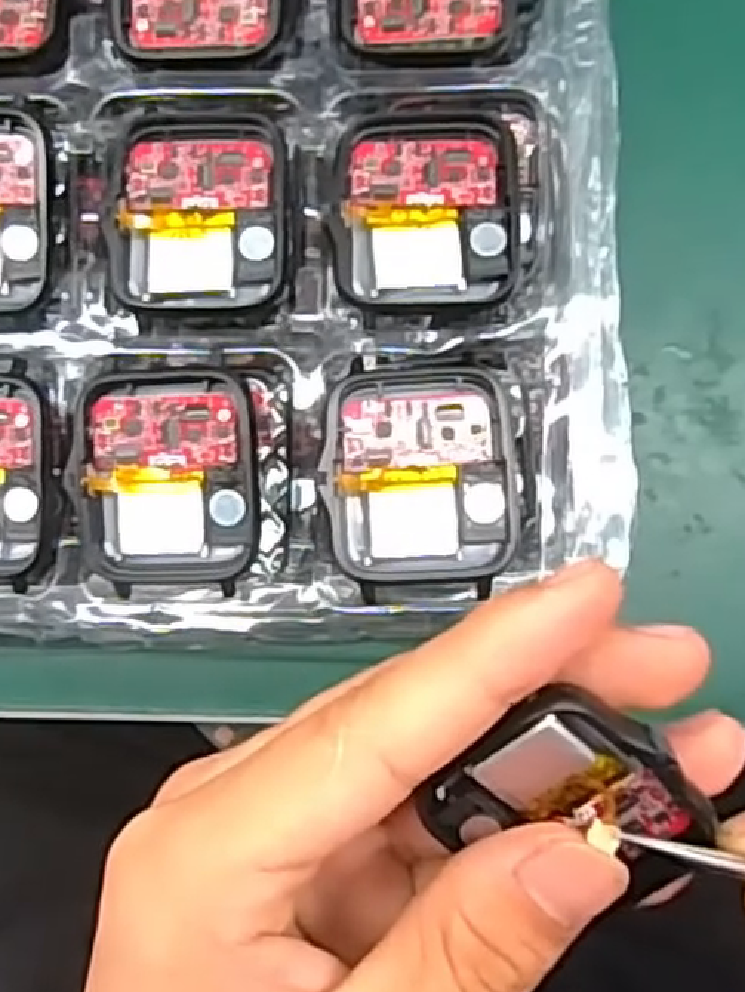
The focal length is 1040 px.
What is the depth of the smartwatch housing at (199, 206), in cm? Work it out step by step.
Endpoints: (199, 123), (199, 314)
Physical size: about 4.1 cm
Size in pixels = 314 - 123 = 191 px
Depth = focal length * physical size / size in pixels = 1040 * 4.1 / 191 = 22.3 cm
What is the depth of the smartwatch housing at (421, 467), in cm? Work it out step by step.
Endpoints: (423, 372), (423, 585)
Physical size: about 4.3 cm
Size in pixels = 585 - 372 = 213 px
Depth = focal length * physical size / size in pixels = 1040 * 4.3 / 213 = 21.0 cm
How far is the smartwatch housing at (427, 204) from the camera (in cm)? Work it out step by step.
Endpoints: (425, 122), (425, 308)
Physical size: about 3.9 cm
Size in pixels = 308 - 122 = 186 px
Depth = focal length * physical size / size in pixels = 1040 * 3.9 / 186 = 21.8 cm
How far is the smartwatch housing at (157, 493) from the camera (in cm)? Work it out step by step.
Endpoints: (169, 376), (169, 586)
Physical size: about 4.3 cm
Size in pixels = 586 - 376 = 210 px
Depth = focal length * physical size / size in pixels = 1040 * 4.3 / 210 = 21.3 cm
